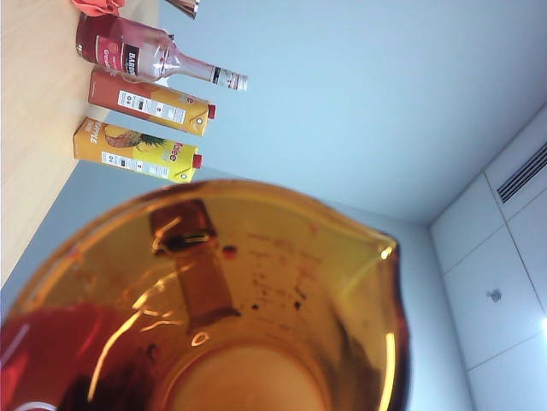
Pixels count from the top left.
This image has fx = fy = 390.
distance from the surface at (459, 60) to the surface at (430, 163) is roughly 0.68 m
The surface at (418, 227) lies at roughly 2.84 m from the camera.
Subtracting the depth of the surface at (459, 60) from that of the surface at (430, 163) gives 0.52 m.
From the lens, the surface at (470, 242) is about 2.44 m away.
Relative to the camera, the surface at (413, 175) sits at a depth of 2.51 m.
The surface at (280, 34) sits 1.83 m from the camera.
